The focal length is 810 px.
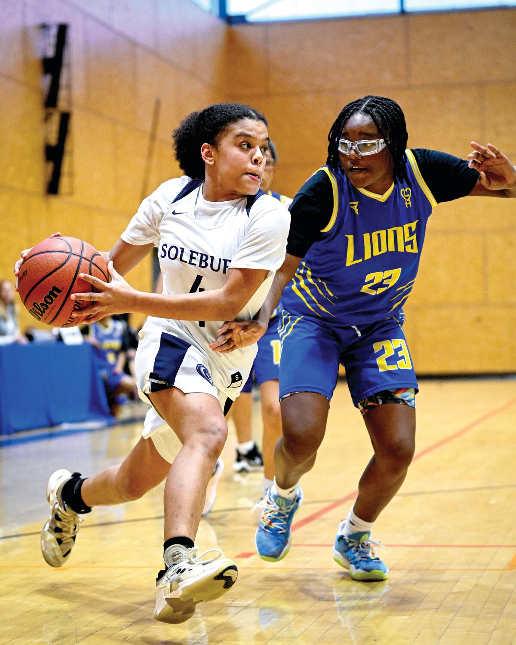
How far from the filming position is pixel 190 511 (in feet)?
7.45

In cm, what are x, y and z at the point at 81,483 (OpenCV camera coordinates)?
(-66, 60, 304)

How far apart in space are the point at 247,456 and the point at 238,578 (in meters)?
2.58

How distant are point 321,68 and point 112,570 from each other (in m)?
12.8

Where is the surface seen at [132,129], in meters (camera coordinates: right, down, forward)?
(-1.83, -2.81, 11.80)

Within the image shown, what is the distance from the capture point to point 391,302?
309cm

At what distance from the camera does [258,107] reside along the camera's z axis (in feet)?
49.1

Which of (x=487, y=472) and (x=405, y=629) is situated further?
(x=487, y=472)

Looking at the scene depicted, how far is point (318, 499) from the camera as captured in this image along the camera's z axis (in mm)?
4574

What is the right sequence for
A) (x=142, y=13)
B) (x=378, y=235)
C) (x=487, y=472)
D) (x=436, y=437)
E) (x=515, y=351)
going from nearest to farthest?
(x=378, y=235) < (x=487, y=472) < (x=436, y=437) < (x=142, y=13) < (x=515, y=351)

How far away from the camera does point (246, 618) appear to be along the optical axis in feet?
8.55

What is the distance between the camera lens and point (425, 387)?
12945 millimetres

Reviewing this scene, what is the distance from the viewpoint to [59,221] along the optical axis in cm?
1027

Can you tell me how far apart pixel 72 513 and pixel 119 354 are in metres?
6.38

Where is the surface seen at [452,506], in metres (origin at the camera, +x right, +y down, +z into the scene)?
(1.03, 0.97, 4.28)

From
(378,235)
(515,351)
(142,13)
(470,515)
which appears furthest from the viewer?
(515,351)

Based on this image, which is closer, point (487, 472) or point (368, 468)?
point (368, 468)

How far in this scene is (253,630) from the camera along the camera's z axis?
249 cm

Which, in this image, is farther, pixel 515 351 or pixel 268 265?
pixel 515 351

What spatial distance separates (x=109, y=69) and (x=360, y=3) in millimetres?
5582

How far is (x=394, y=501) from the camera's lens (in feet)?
14.6

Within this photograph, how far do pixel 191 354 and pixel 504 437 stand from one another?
495cm

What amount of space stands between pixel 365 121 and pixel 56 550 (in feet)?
6.44
